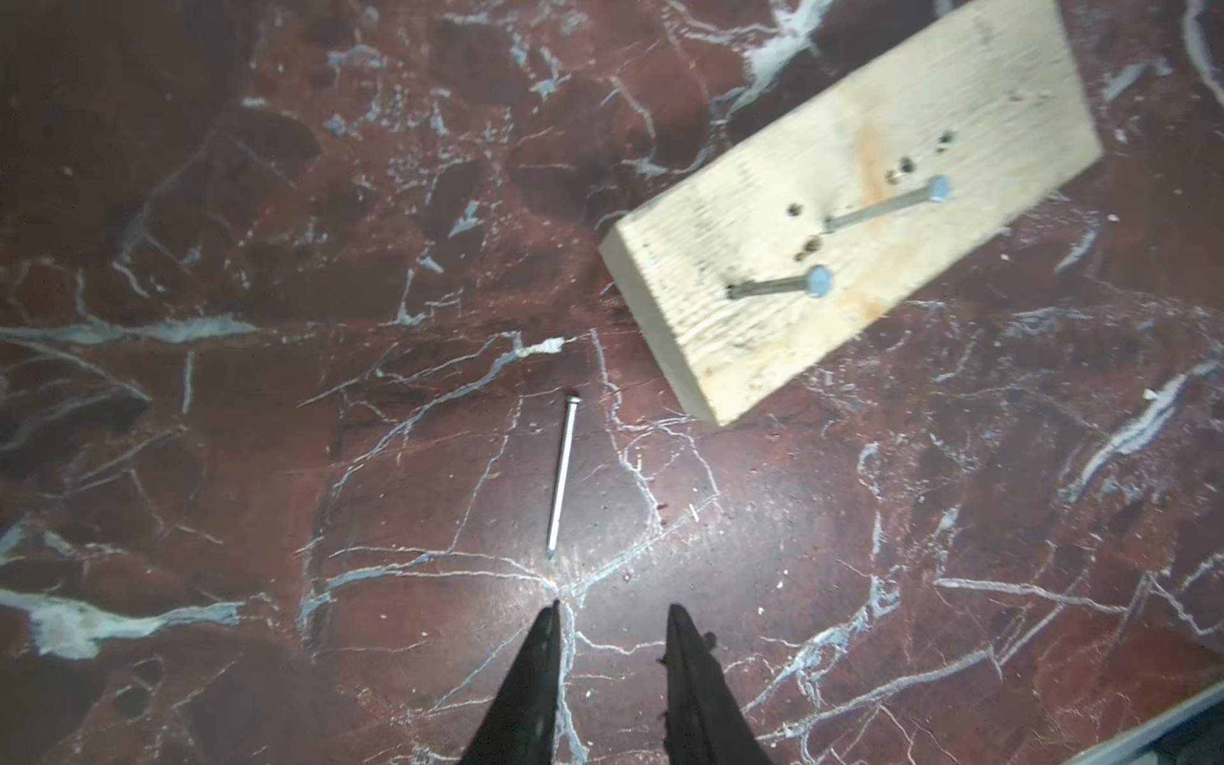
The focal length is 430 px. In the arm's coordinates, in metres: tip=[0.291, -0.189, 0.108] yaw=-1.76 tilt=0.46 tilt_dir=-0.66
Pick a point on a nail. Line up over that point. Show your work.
Nail: pixel (937, 189)
Where the gripper would land: (563, 489)
Error right in the picture ≈ 0.094 m
Error up in the picture ≈ 0.097 m
Picture right, in the arm's axes = (cos(yaw), sin(yaw)) = (cos(-1.76), sin(-1.76)) = (-0.188, -0.982)
Picture up, in the arm's axes = (-sin(yaw), cos(yaw)) = (0.982, -0.188)
Move = error right * picture right + error up * picture up = 0.094 * (-0.188, -0.982) + 0.097 * (0.982, -0.188) = (0.078, -0.111) m
Goal = tip + move = (0.291, -0.189) + (0.078, -0.111) = (0.369, -0.300) m
Length of the move = sqrt(0.078^2 + (-0.111)^2) = 0.136 m
Lined up before moving (within 0.02 m)? 0.136 >= 0.02, so no
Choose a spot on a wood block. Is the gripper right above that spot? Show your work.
Wood block: pixel (979, 83)
Where the gripper would land: (563, 489)
Error right in the picture ≈ 0.160 m
Error up in the picture ≈ 0.154 m
Picture right, in the arm's axes = (cos(yaw), sin(yaw)) = (cos(-1.76), sin(-1.76)) = (-0.188, -0.982)
Picture up, in the arm's axes = (-sin(yaw), cos(yaw)) = (0.982, -0.188)
Move = error right * picture right + error up * picture up = 0.160 * (-0.188, -0.982) + 0.154 * (0.982, -0.188) = (0.121, -0.186) m
Goal = tip + move = (0.291, -0.189) + (0.121, -0.186) = (0.412, -0.375) m
Length of the move = sqrt(0.121^2 + (-0.186)^2) = 0.222 m
Lined up (within 0.02 m)? 0.222 >= 0.02, so no
